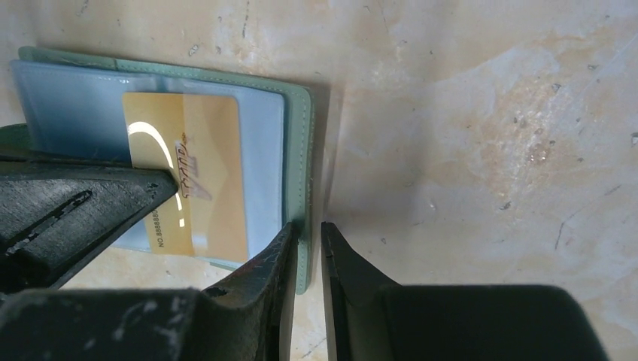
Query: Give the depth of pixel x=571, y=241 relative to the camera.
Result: 0.119 m
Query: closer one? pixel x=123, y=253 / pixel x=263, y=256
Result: pixel x=263, y=256
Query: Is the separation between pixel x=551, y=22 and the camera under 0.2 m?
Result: yep
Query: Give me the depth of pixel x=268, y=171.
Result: 0.144 m
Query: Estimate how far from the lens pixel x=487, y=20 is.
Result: 0.103 m
